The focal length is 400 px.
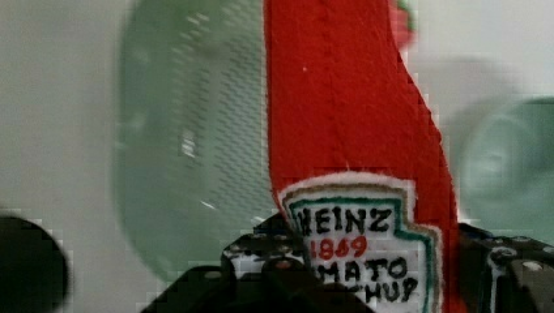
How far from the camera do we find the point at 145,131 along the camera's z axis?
0.332 meters

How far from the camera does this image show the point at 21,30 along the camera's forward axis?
35.5cm

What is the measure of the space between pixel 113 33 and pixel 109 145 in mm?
101

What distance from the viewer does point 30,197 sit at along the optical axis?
0.338 meters

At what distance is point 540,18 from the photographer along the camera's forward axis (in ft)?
1.255

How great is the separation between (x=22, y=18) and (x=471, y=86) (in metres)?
0.407

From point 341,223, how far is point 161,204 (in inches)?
9.39

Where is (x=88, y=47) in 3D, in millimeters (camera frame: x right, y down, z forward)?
(-171, -92, 355)

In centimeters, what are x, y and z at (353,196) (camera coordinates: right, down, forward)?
(2.2, 1.4, 12.5)

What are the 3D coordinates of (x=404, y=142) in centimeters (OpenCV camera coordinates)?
(3.9, -0.3, 13.0)

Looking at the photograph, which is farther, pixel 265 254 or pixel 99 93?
pixel 99 93

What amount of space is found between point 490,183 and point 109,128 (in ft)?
1.108

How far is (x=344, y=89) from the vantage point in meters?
0.131

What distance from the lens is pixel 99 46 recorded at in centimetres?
35.6

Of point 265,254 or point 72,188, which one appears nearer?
point 265,254

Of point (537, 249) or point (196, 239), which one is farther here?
point (196, 239)

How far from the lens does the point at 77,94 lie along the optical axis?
349 millimetres

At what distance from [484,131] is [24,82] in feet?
1.334

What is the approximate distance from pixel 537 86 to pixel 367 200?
334 millimetres

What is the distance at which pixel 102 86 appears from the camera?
1.147 ft

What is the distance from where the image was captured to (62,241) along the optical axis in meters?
0.332
